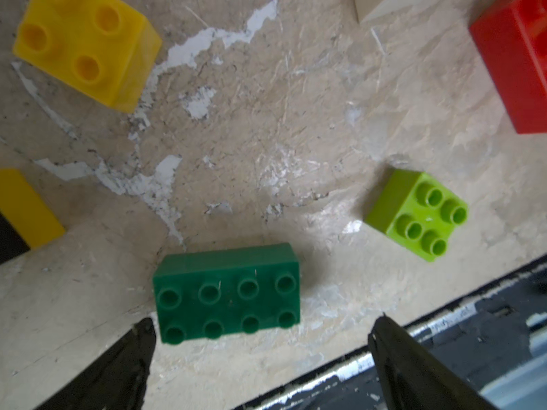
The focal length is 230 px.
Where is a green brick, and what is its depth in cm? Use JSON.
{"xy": [222, 292], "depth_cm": 10.0}
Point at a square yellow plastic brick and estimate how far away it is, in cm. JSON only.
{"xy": [92, 41], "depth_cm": 7.7}
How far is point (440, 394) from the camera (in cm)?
6.2
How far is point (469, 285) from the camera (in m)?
0.145
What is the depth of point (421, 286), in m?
0.140
